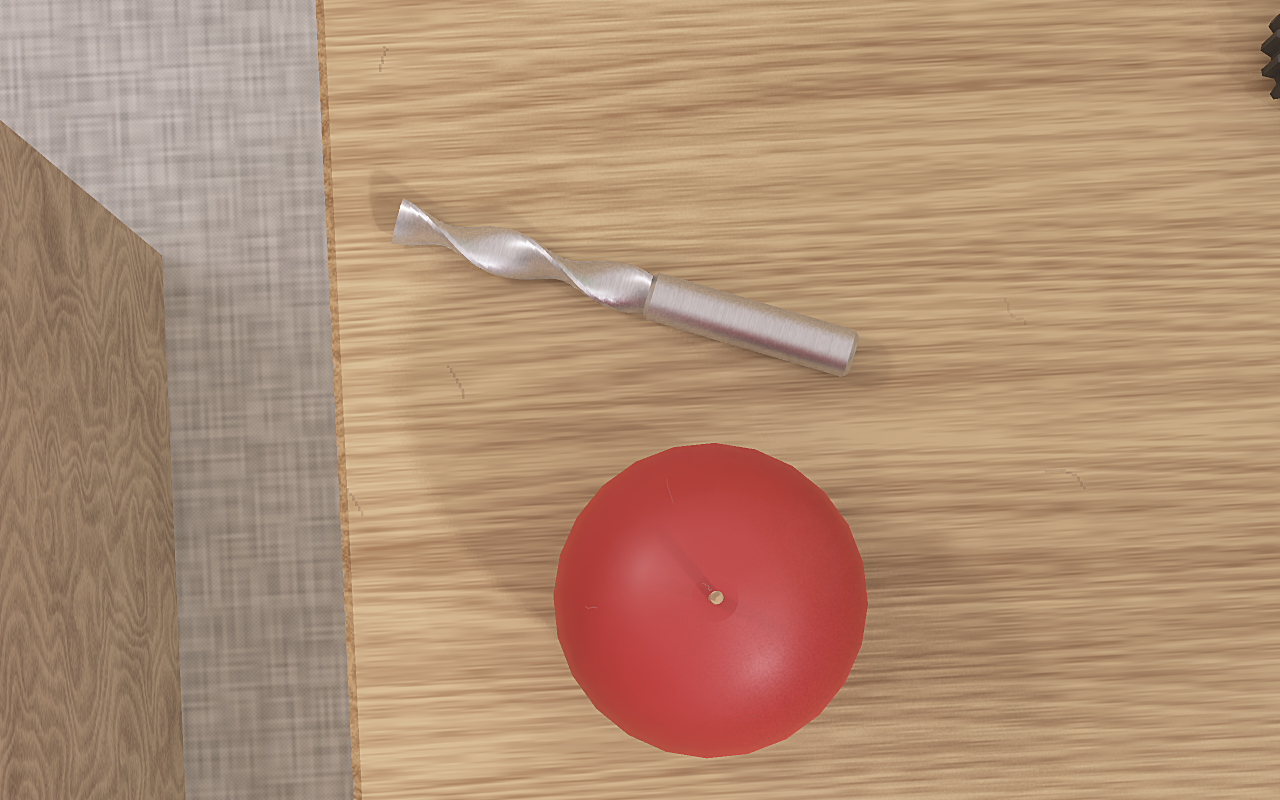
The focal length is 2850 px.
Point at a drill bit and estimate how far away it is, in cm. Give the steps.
Location: (643, 293)
Edges: (397, 220), (853, 355)
Apparent span = √((853 - 397)² + (355 - 220)²) = 476 px
True span ≈ 10.1 cm
Depth = focal length · true span / apparent span = 2850 · 10.1 / 476 = 60.5 cm
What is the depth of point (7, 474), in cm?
112.3
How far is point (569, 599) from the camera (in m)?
0.565
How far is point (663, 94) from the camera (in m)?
0.617
